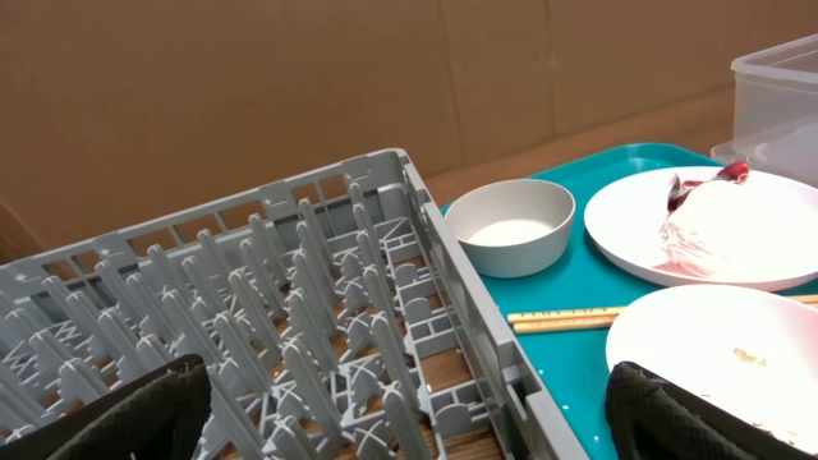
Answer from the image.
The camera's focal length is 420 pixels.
How far does the hand need to go straight ahead to be even with the dish rack located at (251, 311)?
Answer: 208 mm
Where's the dish rack located at (251, 311) relative to the claw, left or right?
Answer: left
